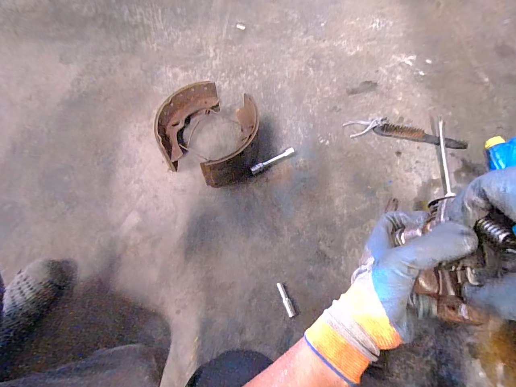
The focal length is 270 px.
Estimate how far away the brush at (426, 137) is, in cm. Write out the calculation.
Edges: (374, 127), (467, 144)
Physical size parallel to the image plane ≈ 29.9 cm
Size in pixels = √((467 − 374)² + (144 − 127)²) = 95 px
Depth = focal length × physical size / size in pixels = 270 × 29.9 / 95 = 85.0 cm
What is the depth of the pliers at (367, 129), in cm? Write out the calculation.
Edges: (343, 126), (387, 120)
Physical size parallel to the image plane ≈ 14.6 cm
Size in pixels = √((387 − 343)² + (126 − 120)²) = 44 px
Depth = focal length × physical size / size in pixels = 270 × 14.6 / 44 = 89.6 cm
